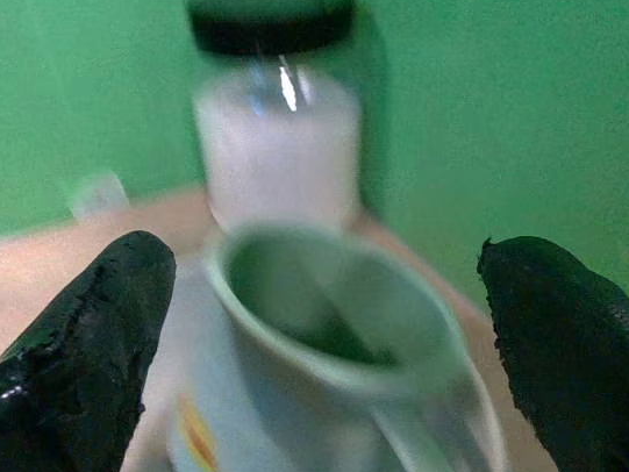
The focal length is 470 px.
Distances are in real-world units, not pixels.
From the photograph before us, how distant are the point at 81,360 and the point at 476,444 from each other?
126 millimetres

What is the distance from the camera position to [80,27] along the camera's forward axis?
28.6 cm

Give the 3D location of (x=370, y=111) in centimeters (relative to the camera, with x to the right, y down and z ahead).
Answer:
(3.4, -7.8, 29.2)

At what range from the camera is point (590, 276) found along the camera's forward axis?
0.079 metres

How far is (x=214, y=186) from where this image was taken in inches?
12.45

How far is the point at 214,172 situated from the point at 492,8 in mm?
185

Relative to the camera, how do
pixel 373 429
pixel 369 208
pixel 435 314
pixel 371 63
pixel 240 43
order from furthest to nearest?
pixel 369 208 → pixel 371 63 → pixel 240 43 → pixel 435 314 → pixel 373 429

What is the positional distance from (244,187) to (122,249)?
8.24 inches

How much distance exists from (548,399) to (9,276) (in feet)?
1.063

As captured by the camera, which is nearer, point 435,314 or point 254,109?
point 435,314

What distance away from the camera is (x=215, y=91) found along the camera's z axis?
0.905ft

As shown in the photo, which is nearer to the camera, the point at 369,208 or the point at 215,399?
the point at 215,399

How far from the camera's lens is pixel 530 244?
0.299 ft

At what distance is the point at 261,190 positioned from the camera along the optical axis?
11.31 inches

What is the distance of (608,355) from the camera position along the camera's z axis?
67mm

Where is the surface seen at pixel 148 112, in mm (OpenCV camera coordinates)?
(-119, -89, 329)

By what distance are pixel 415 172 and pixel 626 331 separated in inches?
8.90

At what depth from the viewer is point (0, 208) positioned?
32.8 cm

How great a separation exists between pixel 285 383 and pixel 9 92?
287mm

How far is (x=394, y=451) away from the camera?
12.6cm

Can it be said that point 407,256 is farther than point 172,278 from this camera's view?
Yes

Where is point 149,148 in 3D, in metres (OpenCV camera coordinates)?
(-0.123, -0.065, 0.343)

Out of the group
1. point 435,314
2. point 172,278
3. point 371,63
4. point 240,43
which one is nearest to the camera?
point 172,278
